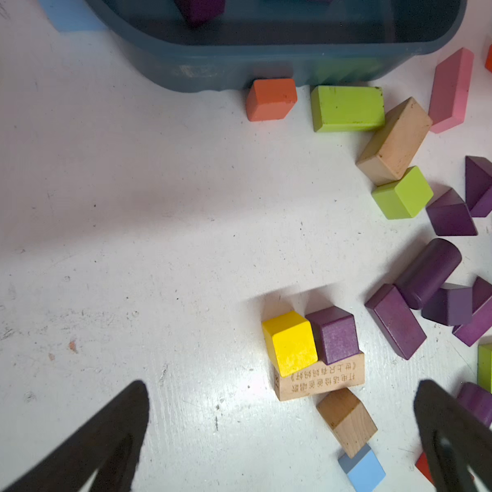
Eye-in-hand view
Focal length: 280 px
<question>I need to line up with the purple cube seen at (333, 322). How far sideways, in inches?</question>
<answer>Estimate: 1.5 in right.</answer>
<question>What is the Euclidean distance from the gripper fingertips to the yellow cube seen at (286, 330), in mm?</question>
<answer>93 mm from the fingertips.</answer>
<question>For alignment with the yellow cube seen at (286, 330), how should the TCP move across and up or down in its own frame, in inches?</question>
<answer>Move 0.1 in right and 1.9 in down.</answer>
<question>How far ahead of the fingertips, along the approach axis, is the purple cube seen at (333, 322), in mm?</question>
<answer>Still 92 mm.</answer>
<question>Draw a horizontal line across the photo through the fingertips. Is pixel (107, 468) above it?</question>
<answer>No.</answer>
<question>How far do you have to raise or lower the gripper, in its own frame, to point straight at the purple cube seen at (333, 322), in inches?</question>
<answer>You'd move 2.0 in down.</answer>
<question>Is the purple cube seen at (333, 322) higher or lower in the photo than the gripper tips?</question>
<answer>The purple cube seen at (333, 322) is higher in the photo.</answer>
